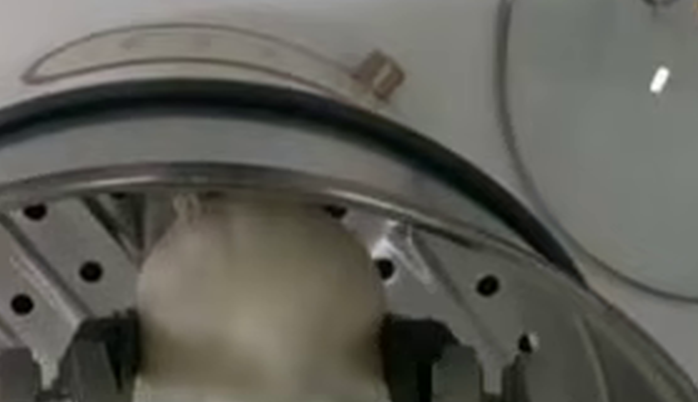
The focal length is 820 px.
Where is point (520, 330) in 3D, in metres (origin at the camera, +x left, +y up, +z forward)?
(-0.053, -0.041, 0.279)

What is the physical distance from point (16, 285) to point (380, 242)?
10.9 centimetres

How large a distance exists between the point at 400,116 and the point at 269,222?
0.563ft

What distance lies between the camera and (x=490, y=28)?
15.46 inches

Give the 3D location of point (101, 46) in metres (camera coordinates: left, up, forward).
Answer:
(0.106, 0.066, 0.338)

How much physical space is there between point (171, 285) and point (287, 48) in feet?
0.510

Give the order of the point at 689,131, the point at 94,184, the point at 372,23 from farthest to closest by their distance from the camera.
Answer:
the point at 689,131, the point at 372,23, the point at 94,184

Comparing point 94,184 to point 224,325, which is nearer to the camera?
point 94,184

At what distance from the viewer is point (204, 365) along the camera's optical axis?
22.7 cm

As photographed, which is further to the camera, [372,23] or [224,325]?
[372,23]

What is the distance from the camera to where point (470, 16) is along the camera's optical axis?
1.272 feet

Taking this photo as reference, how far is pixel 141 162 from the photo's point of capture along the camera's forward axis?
0.165 meters

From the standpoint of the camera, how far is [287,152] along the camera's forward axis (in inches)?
7.02

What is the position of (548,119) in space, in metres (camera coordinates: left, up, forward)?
(-0.094, 0.040, 0.413)

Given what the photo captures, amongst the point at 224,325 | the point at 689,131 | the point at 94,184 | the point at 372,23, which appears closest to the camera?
the point at 94,184

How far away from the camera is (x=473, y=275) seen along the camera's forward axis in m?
0.259

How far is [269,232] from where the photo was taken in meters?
0.236

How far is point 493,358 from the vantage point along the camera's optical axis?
0.933 feet

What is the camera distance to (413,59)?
0.389 meters

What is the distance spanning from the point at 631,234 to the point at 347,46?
17.9 cm

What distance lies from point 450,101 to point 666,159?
0.116m
